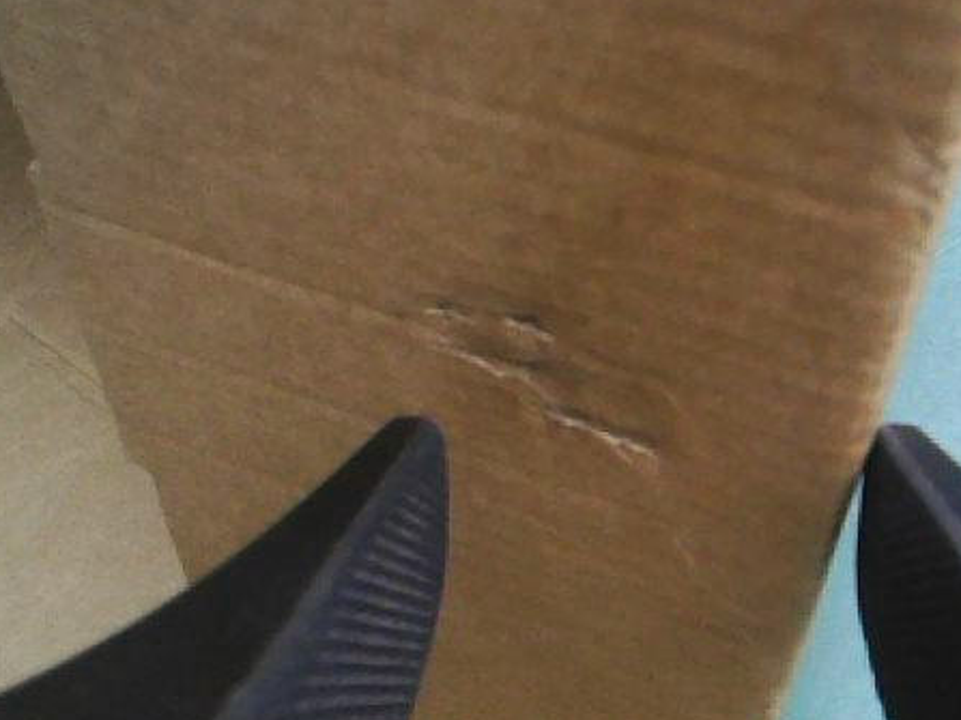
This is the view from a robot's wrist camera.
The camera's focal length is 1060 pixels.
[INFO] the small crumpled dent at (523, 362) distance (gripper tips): 2.1 cm.
